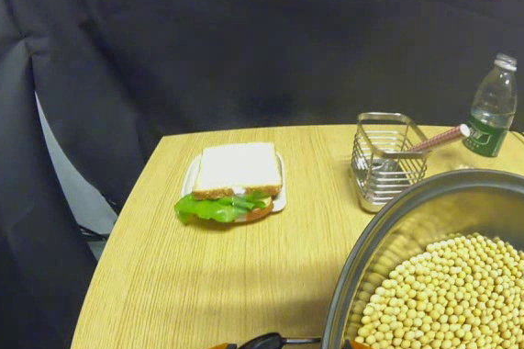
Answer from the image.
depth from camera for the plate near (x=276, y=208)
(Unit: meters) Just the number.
0.362
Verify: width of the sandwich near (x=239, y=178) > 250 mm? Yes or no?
no
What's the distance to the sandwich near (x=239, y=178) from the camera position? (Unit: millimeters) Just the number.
348
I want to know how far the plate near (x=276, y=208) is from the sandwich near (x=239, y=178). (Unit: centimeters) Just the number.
6.1
